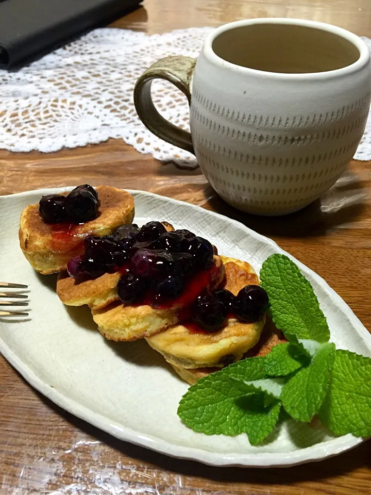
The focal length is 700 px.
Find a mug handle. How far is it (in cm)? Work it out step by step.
Position in the image: (147, 106)
Opposite edges: (164, 139), (166, 57)
Size in pixels = sqrt((166 - 164)^2 + (139 - 57)^2) = 82 px
Actual size: about 4.5 cm
Distance = focal length * actual size / size in pixels = 700 * 4.5 / 82 = 38.4 cm
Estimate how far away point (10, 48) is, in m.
0.509
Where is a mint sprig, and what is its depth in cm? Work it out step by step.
Position in the image: (293, 300)
Opposite edges: (268, 257), (317, 341)
Size in pixels = sqrt((317 - 268)^2 + (341 - 257)^2) = 97 px
Actual size: about 3.8 cm
Distance = focal length * actual size / size in pixels = 700 * 3.8 / 97 = 27.4 cm
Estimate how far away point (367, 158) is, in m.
0.425
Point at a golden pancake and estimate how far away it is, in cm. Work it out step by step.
Position in the image: (145, 314)
Opposite edges: (101, 333), (223, 276)
Size in pixels = sqrt((223 - 101)^2 + (333 - 276)^2) = 135 px
Actual size: about 5.3 cm
Distance = focal length * actual size / size in pixels = 700 * 5.3 / 135 = 27.5 cm
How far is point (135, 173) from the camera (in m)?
0.420
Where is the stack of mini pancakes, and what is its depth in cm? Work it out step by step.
Position in the image: (145, 318)
Opposite edges: (21, 225), (263, 353)
Size in pixels = sqrt((263 - 21)^2 + (353 - 225)^2) = 274 px
Actual size: about 10.9 cm
Distance = focal length * actual size / size in pixels = 700 * 10.9 / 274 = 27.8 cm
